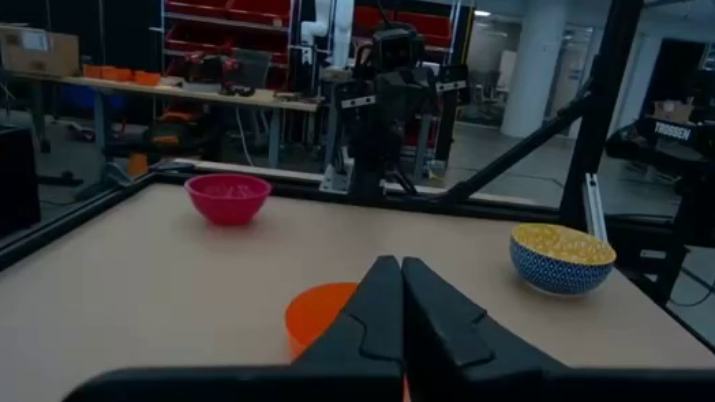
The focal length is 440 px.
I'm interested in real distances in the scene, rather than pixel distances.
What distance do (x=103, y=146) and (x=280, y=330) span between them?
3.01 m

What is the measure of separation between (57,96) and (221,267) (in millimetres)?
4000

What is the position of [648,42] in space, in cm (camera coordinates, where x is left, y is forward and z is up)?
(-307.9, 454.6, 167.3)

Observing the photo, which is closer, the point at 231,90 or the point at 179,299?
the point at 179,299

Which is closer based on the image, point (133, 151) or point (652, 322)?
point (652, 322)

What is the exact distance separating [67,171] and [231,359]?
11.636ft

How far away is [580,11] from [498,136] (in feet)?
5.25

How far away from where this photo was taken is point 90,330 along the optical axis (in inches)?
15.10

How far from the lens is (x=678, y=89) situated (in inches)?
179.29

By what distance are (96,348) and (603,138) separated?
30.24 inches

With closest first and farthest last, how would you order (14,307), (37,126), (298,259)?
(14,307)
(298,259)
(37,126)

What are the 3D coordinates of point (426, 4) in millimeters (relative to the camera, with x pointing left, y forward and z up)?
(-683, 4347, 1941)

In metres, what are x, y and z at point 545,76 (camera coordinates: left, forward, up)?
(-2.077, 4.819, 1.373)

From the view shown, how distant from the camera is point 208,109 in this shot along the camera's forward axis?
300.5cm

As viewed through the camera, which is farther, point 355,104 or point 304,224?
point 304,224

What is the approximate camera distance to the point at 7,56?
8.689 feet

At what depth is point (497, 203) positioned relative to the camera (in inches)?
32.98

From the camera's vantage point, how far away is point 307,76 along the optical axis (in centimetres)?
348.8

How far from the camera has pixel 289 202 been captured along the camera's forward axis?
0.77 m

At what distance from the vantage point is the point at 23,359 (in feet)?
1.13

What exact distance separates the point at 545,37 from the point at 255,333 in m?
5.20

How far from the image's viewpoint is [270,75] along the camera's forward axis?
3.65 metres

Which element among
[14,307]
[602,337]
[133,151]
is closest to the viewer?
[14,307]
